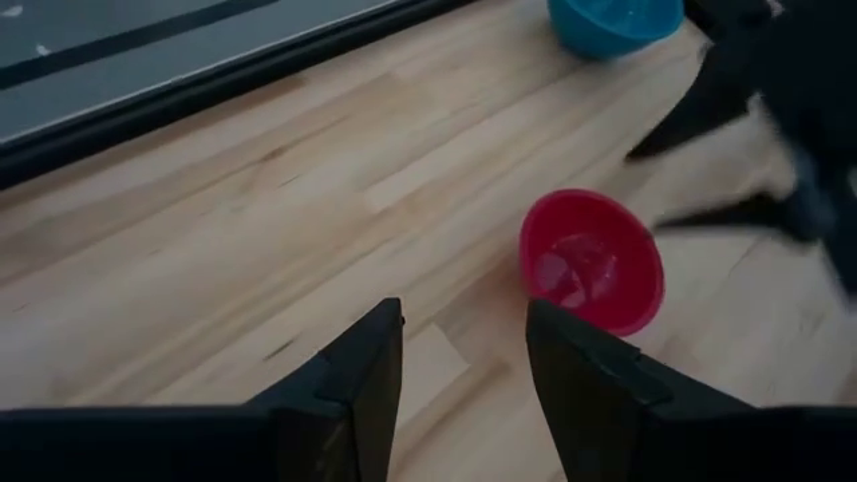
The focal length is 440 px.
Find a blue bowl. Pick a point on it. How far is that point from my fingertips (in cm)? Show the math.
Where the fingertips would meet: pixel (471, 321), depth ≈ 11.0 cm
Blue bowl: pixel (605, 28), depth ≈ 43.0 cm
Forward = object depth - fingertip depth = 43.0 - 11.0 = 32.0 cm
Right of the fingertips ≈ 16.4 cm
Down from the fingertips ≈ -23.6 cm
Straight-line distance = √(forward² + right² + down²) = √(32.0² + 16.4² + (-23.6)²) = 43.0 cm
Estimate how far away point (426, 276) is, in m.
0.349
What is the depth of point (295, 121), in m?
0.378
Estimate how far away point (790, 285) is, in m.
0.433
